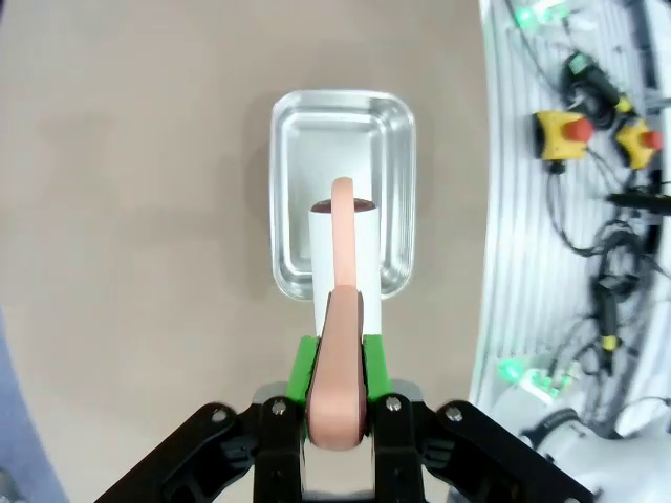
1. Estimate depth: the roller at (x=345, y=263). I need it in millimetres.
About 186 mm.
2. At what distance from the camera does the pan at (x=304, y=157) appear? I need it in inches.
The pan at (x=304, y=157) sits about 14.4 in away.
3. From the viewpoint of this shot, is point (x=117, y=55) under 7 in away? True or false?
False.
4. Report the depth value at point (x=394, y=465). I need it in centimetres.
Estimated at 8.2 cm.
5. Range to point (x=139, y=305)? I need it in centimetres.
36.2 cm, roughly.
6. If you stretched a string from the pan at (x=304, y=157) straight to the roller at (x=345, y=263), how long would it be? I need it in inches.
Estimated: 8.3 in.
